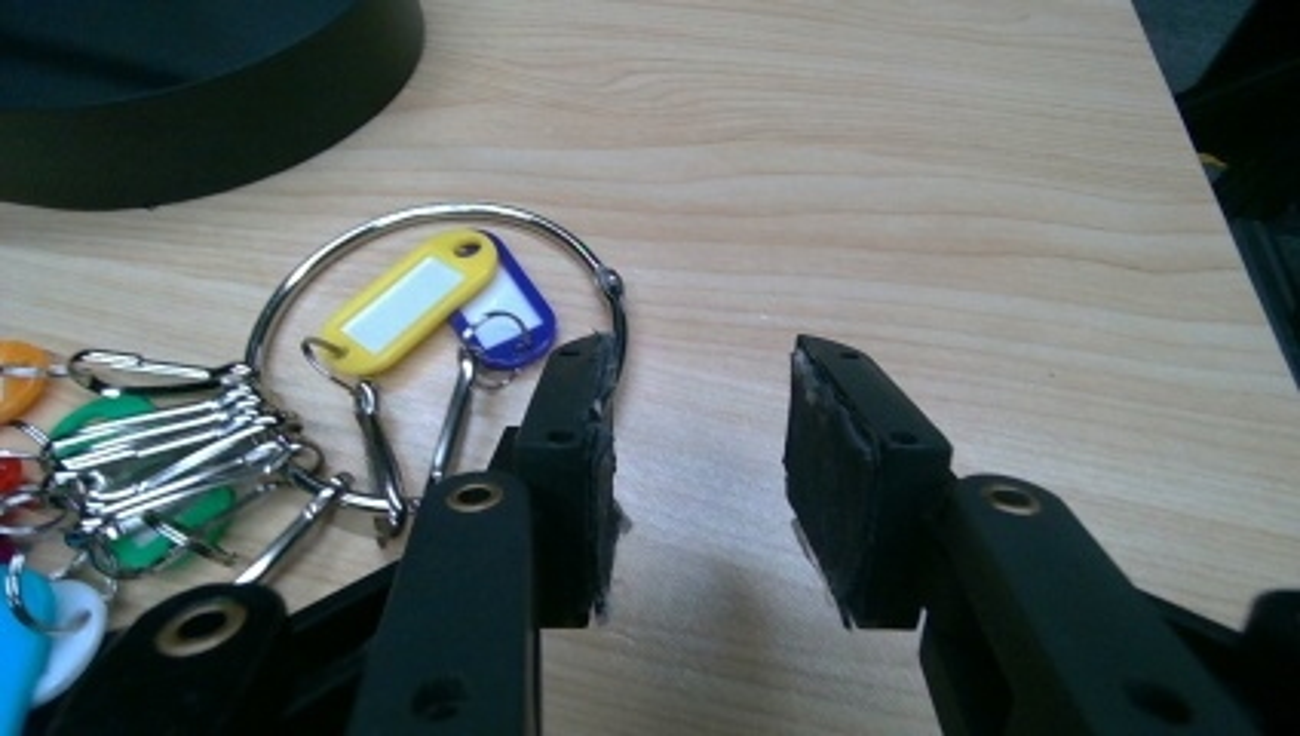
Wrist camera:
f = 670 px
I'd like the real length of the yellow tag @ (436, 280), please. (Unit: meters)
0.047 m
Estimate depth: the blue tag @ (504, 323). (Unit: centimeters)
15.2 cm
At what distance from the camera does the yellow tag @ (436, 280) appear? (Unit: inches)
6.2 in
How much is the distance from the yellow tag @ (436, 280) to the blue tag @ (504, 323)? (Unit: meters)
0.021 m
